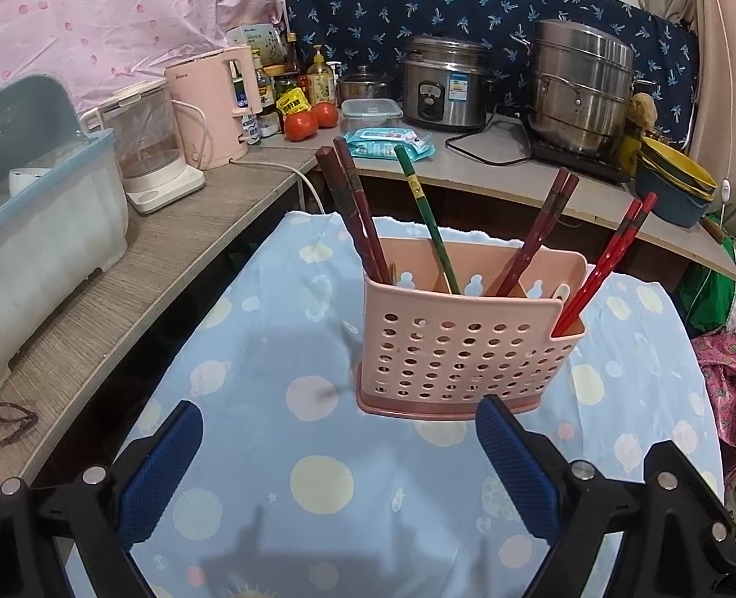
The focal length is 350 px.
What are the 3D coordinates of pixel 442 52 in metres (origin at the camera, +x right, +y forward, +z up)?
(0.203, 0.703, 0.620)

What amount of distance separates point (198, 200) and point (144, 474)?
22.09 inches

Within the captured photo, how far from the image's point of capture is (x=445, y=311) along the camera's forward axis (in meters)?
0.218

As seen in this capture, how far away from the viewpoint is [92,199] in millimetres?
315

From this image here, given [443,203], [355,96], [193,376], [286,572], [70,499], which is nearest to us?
[70,499]

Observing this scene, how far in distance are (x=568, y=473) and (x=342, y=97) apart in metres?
1.162

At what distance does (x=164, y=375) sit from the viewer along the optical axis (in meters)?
0.328

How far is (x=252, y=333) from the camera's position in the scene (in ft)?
1.201

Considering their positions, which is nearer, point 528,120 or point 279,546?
point 279,546

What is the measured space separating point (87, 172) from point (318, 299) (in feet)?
1.098

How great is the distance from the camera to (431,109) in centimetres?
79.6

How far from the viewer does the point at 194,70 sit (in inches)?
19.20

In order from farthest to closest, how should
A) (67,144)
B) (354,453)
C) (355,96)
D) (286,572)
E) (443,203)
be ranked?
(355,96) > (443,203) > (67,144) > (354,453) > (286,572)

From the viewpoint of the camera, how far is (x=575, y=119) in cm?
62.1

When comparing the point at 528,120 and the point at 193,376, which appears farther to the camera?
the point at 528,120

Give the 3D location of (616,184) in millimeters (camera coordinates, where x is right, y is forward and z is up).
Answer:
(647, 686, 288)

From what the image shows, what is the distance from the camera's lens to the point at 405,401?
29.3 centimetres

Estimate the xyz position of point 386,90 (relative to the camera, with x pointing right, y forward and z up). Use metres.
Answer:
(0.072, 0.982, 0.675)

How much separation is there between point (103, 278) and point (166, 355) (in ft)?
0.512

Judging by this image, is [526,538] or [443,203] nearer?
[526,538]

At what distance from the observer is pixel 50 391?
0.243m

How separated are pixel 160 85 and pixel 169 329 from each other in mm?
426

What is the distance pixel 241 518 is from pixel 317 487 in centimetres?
7.0
